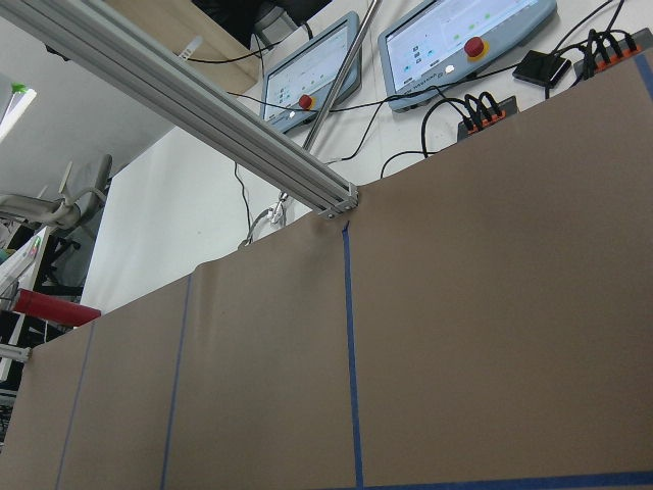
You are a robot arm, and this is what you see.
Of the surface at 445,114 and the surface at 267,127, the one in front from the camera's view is the surface at 267,127.
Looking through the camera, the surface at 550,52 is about 694 millimetres away.
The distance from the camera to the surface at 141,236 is 1418 millimetres.
